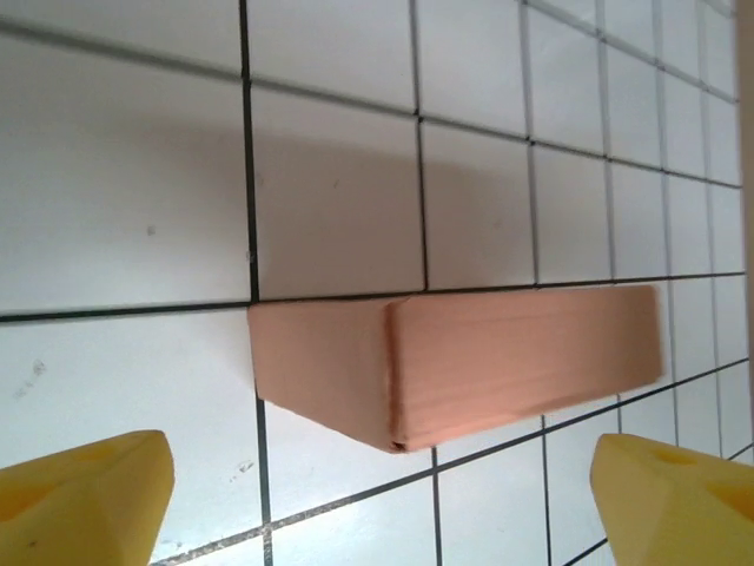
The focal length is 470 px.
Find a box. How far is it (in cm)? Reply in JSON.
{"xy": [402, 374], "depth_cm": 12.4}
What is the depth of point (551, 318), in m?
0.161
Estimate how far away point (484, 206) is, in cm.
29.3
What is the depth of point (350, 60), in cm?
23.9
